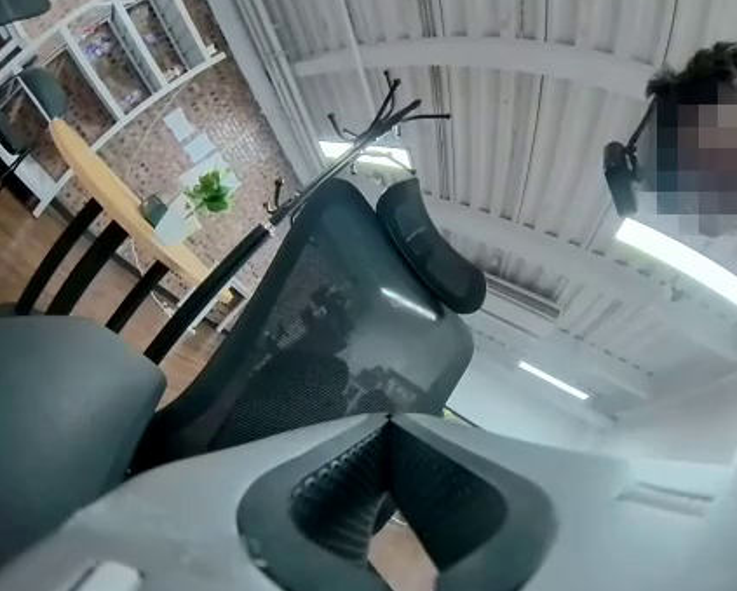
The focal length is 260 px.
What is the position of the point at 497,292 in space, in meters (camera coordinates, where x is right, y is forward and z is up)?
(1.481, 2.837, 0.027)

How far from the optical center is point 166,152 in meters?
2.02

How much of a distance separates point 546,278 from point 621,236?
4.792 ft

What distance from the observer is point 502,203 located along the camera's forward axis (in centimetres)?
222.7

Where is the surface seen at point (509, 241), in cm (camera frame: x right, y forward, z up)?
(135.1, 229.5, 50.8)

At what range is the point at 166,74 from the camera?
1.54 metres

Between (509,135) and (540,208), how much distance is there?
725 mm

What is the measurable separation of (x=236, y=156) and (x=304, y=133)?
805 millimetres

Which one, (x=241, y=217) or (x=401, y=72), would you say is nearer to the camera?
(x=401, y=72)

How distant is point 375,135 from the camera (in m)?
0.73

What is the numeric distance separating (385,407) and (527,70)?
1760 millimetres

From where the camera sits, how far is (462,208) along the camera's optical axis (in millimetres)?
2570

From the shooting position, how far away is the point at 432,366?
20.82 inches

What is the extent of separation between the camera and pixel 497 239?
7.807 ft

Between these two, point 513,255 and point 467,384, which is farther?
point 467,384

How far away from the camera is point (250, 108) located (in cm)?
237.7
